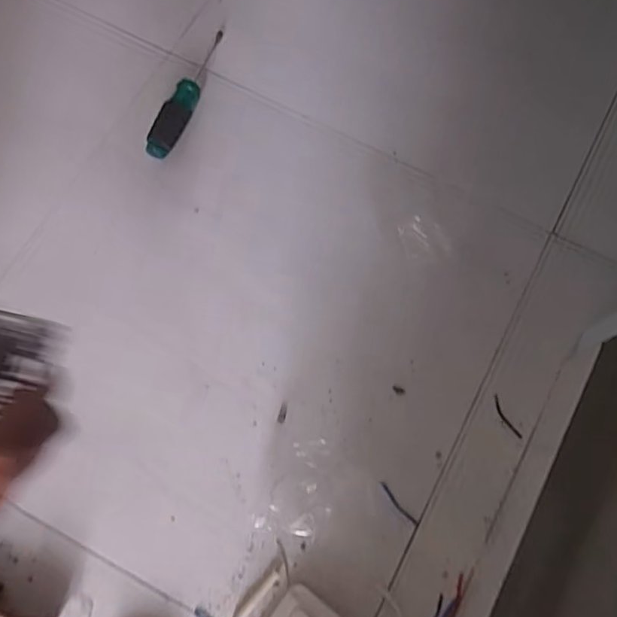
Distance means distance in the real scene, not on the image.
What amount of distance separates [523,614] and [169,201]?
1.679 feet

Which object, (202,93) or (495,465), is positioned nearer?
(495,465)

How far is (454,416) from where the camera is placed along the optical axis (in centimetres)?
58.3

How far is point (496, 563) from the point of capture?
54.5cm

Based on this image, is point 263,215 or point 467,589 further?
point 263,215

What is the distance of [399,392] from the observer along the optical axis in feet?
1.945

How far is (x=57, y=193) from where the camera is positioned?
2.225 feet

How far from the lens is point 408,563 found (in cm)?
55.3

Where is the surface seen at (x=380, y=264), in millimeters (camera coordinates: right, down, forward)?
(77, -47, 622)

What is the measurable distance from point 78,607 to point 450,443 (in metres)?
0.371

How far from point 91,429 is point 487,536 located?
394 millimetres

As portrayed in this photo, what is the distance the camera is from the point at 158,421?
0.603 meters

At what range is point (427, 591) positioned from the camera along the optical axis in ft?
1.791

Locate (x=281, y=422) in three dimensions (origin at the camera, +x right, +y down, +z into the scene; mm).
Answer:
(-25, 112, 593)

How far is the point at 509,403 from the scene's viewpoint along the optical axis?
583 millimetres

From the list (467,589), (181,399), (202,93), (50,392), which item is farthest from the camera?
(202,93)

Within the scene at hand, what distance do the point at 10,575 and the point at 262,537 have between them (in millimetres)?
229

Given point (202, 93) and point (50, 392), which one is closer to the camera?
point (50, 392)

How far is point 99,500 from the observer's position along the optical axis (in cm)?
59.4

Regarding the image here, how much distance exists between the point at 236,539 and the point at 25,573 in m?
0.192

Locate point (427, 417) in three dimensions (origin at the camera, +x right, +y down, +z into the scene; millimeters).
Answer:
(119, 108, 585)

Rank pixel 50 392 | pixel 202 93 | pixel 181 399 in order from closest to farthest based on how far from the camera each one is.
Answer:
pixel 50 392
pixel 181 399
pixel 202 93

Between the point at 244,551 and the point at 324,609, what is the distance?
0.091 metres
